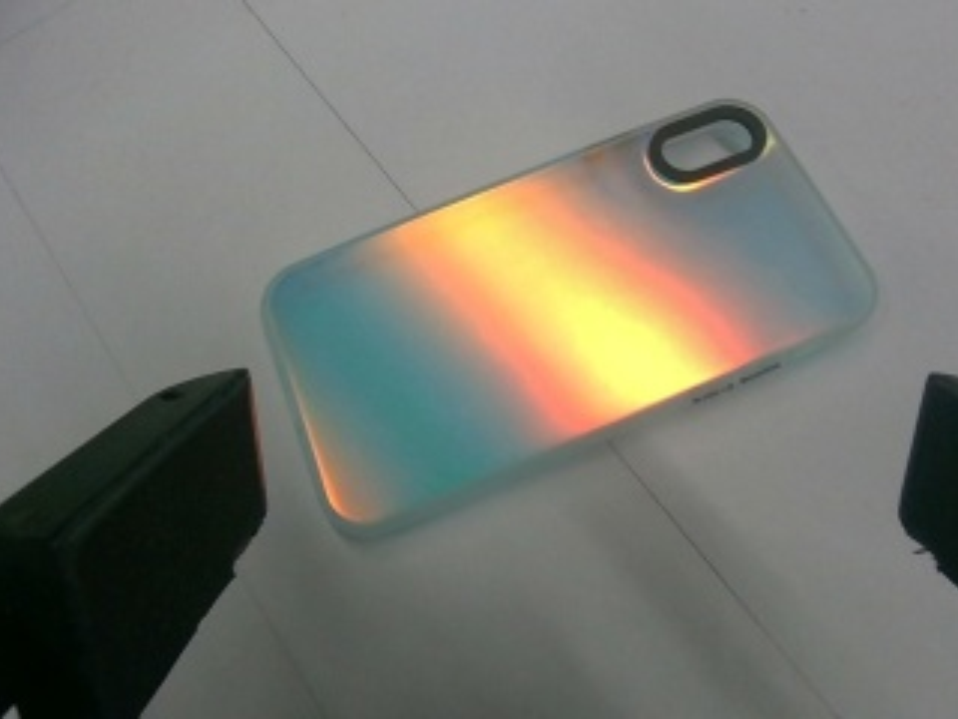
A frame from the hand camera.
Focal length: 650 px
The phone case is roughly 3 inches across.
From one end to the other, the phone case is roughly 6 inches.
